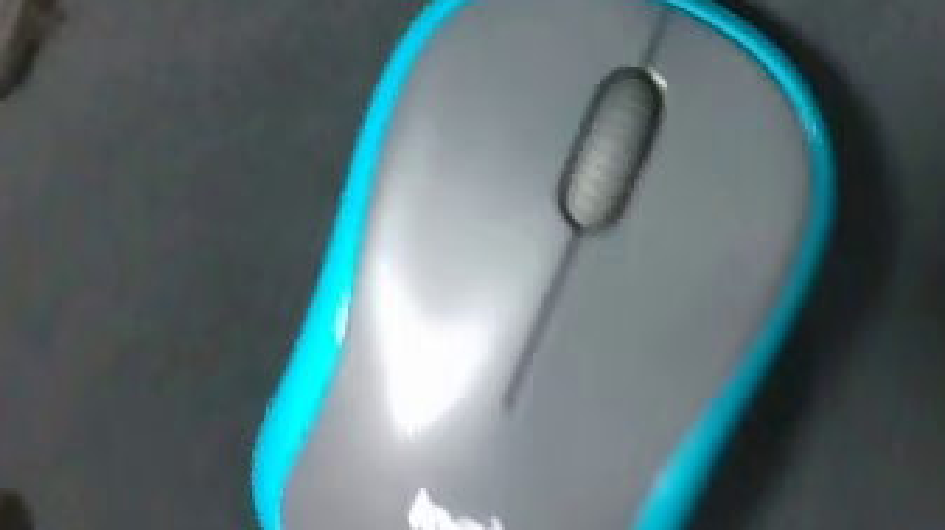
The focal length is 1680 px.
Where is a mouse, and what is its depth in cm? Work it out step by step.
Position in the image: (587, 203)
Opposite edges: (326, 247), (757, 391)
Span in the image = sqrt((757 - 326)**2 + (391 - 247)**2) = 454 px
Physical span ~ 5.7 cm
Distance = focal length * physical span / span in the image = 1680 * 5.7 / 454 = 21.1 cm
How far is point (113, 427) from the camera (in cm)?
24.8
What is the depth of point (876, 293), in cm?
23.4
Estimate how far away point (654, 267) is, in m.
0.204
